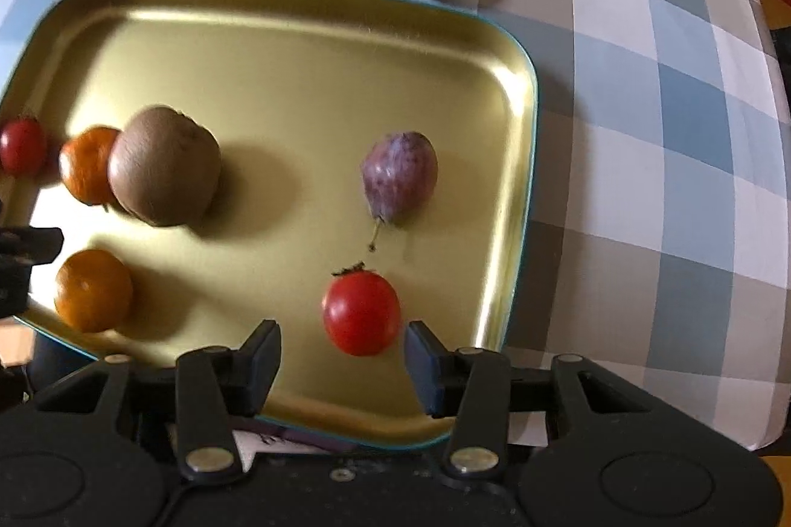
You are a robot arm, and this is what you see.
From the camera's angle, does the tomato near 361,305 head right if it's pushed at the kiwi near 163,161?
=> no
A point one quarter of the way from the kiwi toward the tomato near 361,305 lies on which side of the kiwi, left or right?
=> right
Reading the image from its top edge downward, does the kiwi come before the tomato near 361,305?
=> yes
Scanning this photo from top to bottom, which of the kiwi or the tomato near 361,305 do you reach last?
=> the tomato
